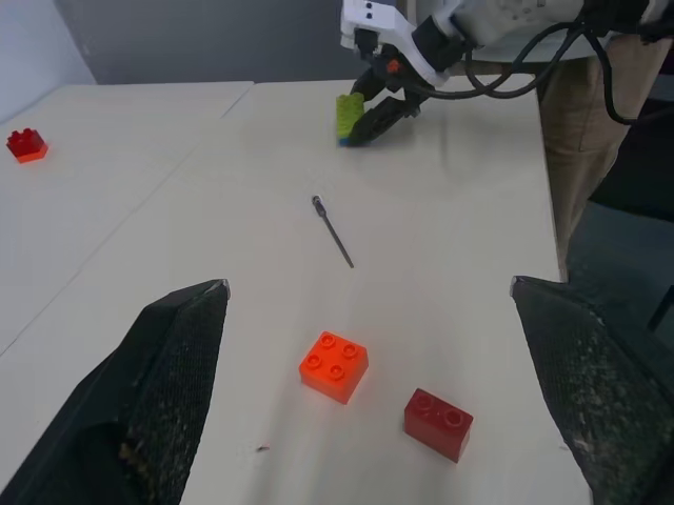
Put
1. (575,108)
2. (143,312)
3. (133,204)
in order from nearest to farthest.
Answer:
(143,312), (133,204), (575,108)

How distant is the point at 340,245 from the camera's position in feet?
1.122

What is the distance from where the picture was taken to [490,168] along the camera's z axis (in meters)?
0.401

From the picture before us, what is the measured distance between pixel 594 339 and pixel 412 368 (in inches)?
7.70

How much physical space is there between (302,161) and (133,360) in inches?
15.88

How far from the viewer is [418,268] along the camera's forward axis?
1.037 feet

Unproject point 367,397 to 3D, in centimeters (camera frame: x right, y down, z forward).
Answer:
(1.7, 8.5, 24.8)

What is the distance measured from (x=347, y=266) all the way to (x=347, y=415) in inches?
4.67

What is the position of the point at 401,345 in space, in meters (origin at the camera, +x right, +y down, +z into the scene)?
(0.041, 0.059, 0.270)

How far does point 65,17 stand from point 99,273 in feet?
2.285

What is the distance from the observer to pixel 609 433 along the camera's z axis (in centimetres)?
6.8

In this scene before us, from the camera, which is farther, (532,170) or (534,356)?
(532,170)

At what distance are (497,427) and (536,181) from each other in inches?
9.56

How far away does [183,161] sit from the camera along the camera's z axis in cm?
48.5

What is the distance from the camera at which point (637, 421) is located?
6.1 cm

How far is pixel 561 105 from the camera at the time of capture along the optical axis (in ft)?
2.258

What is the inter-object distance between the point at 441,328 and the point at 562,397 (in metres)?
0.197

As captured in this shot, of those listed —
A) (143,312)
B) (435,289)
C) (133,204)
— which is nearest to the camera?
(143,312)

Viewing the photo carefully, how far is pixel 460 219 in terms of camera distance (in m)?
0.352

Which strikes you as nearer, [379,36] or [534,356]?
[534,356]

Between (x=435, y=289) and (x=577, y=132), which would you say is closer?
(x=435, y=289)

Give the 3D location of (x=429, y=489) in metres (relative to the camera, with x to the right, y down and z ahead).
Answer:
(0.046, 0.120, 0.209)

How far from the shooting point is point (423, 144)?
445 mm
